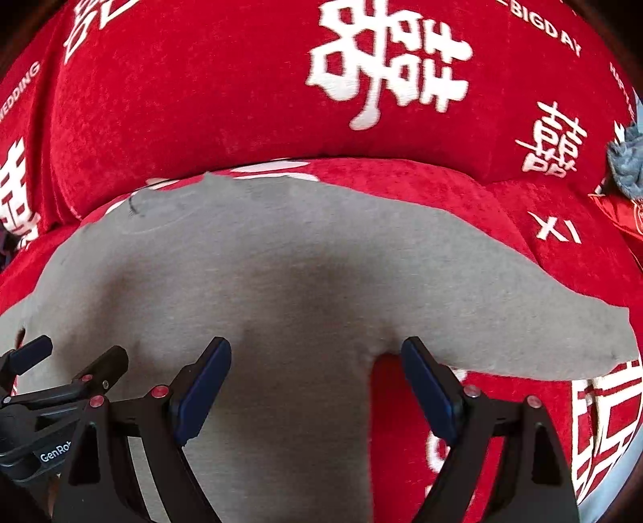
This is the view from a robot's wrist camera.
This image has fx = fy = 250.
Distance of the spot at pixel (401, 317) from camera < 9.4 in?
yes
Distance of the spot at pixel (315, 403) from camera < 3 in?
no
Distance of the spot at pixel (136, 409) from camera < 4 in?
yes
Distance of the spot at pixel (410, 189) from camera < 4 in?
no
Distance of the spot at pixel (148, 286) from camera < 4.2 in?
no
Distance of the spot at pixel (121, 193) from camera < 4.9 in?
no
